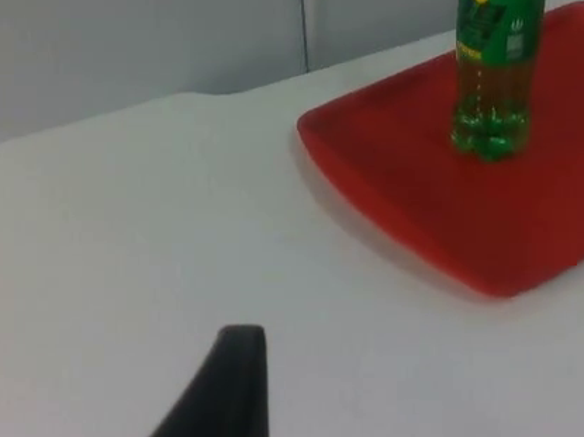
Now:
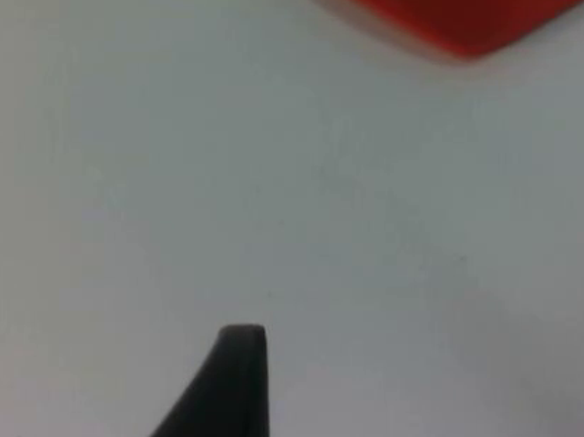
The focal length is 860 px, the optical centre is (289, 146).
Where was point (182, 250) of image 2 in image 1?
out of view
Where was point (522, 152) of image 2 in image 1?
[551, 402]
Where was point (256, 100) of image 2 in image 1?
[288, 331]
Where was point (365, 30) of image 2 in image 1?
[395, 264]
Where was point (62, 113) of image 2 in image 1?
[100, 334]
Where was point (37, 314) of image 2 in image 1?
out of view
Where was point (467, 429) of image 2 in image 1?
out of view
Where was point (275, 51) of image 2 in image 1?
[308, 281]
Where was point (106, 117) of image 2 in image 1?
[141, 341]
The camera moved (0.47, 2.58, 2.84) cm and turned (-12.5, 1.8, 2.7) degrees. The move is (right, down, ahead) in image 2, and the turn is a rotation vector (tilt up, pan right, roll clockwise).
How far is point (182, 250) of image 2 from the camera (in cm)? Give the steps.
In image 1: out of view, so can't triangulate
Estimated depth ≈ 48.0 cm
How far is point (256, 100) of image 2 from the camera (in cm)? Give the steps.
In image 1: (288, 331)
Lens distortion: small
With the camera's turn undone = (288, 331) rotated by (12.5, -1.8, -2.7) degrees = (265, 141)
Shift in y = 141 - 100 = 41 px
Pixels from centre = 141 - 146 = -5 px
Depth = (focal length * move down - pixels from centre * move ahead) / shift = (860 * 2.58 - (-5) * 2.84) / 41 = (2218.8 - (-14.2)) / 41 = 2233 / 41 = 54.5 cm
